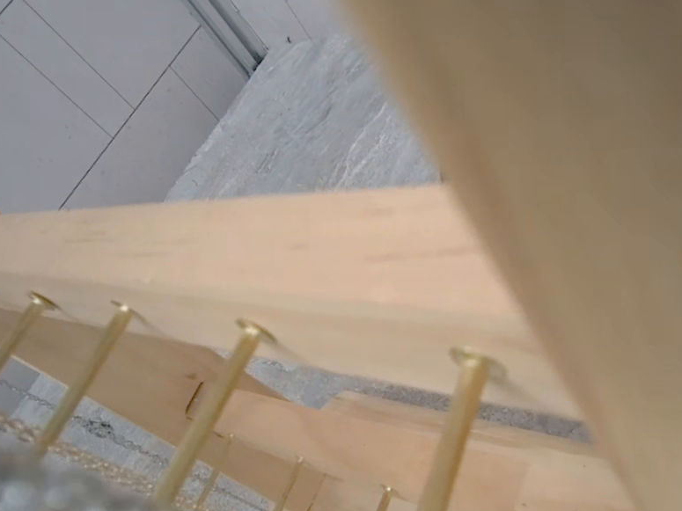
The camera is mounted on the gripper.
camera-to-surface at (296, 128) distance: 56.5 cm
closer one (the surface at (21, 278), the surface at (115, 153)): The surface at (21, 278)
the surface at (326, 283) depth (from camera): 7.0 cm
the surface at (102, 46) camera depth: 68.9 cm
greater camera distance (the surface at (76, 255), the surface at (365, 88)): The surface at (365, 88)
